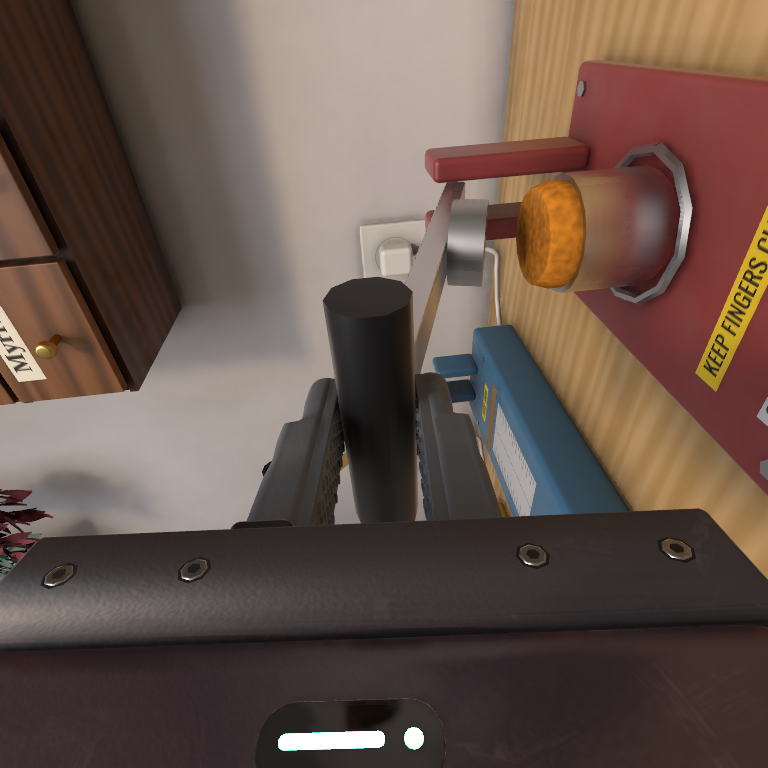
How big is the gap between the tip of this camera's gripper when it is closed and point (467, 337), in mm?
544

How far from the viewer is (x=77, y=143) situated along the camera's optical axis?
41.0cm

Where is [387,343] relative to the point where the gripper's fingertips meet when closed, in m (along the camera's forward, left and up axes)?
(-0.045, -0.002, 0.016)

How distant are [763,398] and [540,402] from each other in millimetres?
241

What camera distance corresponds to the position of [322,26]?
0.45m

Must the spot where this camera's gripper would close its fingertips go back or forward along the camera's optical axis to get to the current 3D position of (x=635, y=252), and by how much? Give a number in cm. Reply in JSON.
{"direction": "forward", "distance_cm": 8.0}

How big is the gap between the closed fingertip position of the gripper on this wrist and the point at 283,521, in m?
0.08

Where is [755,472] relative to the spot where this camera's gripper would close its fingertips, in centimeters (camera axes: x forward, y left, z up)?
(4.5, -16.9, -3.4)

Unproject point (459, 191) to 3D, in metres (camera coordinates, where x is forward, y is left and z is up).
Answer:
(0.315, -0.051, 0.131)

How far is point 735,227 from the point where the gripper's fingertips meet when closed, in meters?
0.18

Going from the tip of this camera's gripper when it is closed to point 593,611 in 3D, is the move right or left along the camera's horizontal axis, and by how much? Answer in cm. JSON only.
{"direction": "right", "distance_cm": 2.8}

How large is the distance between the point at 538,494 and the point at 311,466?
1.070 ft

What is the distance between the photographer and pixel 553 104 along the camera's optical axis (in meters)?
0.40

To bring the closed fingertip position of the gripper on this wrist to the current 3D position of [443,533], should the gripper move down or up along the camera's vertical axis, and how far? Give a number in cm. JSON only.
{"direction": "down", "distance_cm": 1.8}

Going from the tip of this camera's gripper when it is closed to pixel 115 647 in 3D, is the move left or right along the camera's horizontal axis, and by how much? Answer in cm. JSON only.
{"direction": "left", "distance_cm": 3.4}

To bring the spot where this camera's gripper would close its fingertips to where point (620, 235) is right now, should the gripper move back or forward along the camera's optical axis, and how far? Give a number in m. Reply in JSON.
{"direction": "forward", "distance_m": 0.075}

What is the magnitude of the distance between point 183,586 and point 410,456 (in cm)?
9.2

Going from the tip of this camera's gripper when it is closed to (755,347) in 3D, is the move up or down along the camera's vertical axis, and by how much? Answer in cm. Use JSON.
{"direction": "up", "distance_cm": 2.2}

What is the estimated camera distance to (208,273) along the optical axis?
1.933ft

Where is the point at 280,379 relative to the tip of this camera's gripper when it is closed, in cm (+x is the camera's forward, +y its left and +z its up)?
(53.6, 15.5, 1.3)
